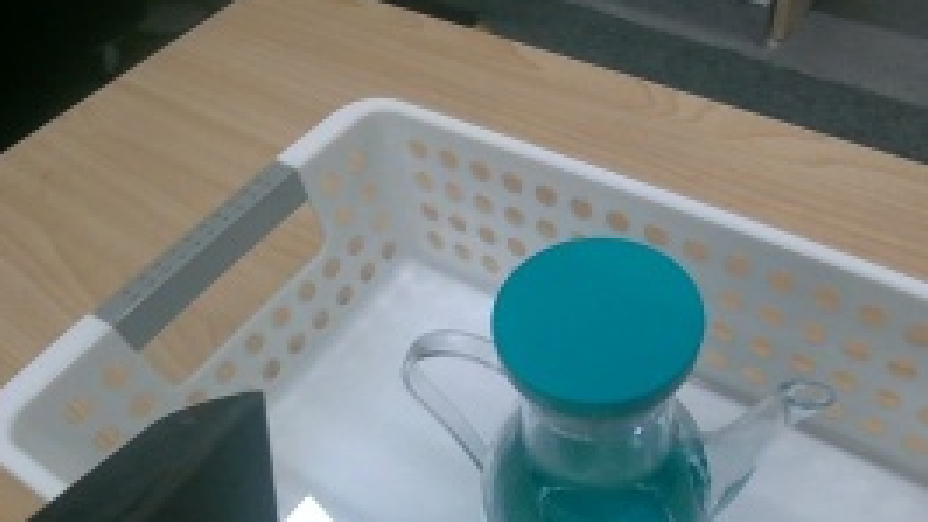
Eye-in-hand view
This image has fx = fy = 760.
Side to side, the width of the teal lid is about 4.3 centimetres.
